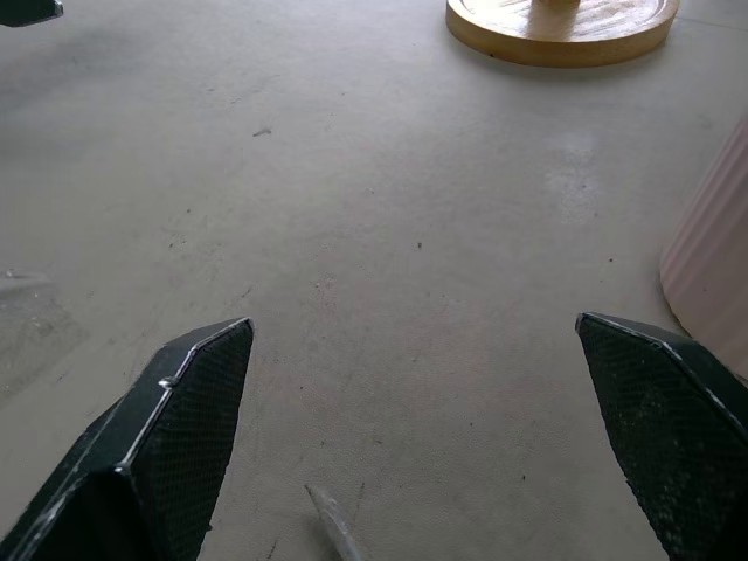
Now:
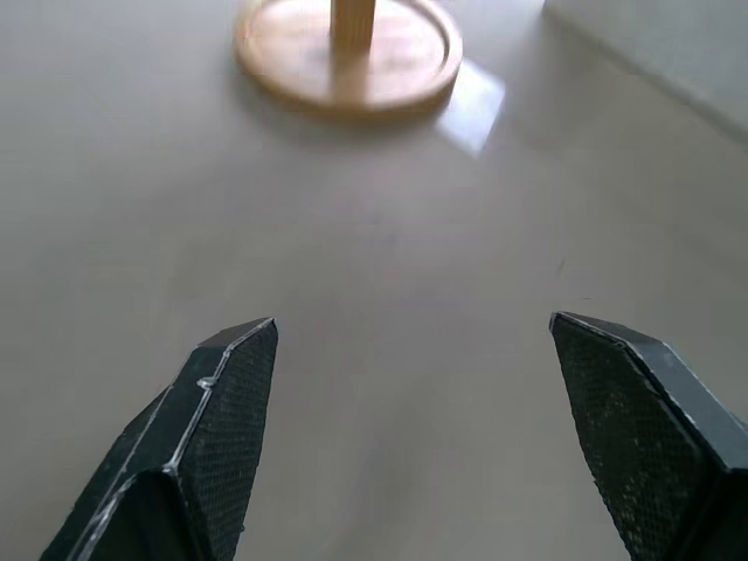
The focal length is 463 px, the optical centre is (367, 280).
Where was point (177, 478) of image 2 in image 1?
on the gripper
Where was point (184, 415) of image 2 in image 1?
on the gripper
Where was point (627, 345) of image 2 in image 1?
on the gripper
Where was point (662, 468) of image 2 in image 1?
on the gripper
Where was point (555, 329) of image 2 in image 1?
on the gripper
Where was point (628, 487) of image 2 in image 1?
on the gripper
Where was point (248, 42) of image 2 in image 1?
out of view
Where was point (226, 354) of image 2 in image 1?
on the gripper
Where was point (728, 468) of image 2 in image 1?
on the gripper
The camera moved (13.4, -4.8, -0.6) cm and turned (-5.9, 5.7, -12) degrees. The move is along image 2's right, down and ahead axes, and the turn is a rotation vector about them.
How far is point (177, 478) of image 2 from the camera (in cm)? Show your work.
In image 1: it moves with the camera, so can't triangulate
Depth by eye ≈ 5.7 cm
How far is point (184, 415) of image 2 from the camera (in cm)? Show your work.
In image 1: it moves with the camera, so can't triangulate
Depth by eye ≈ 6.4 cm
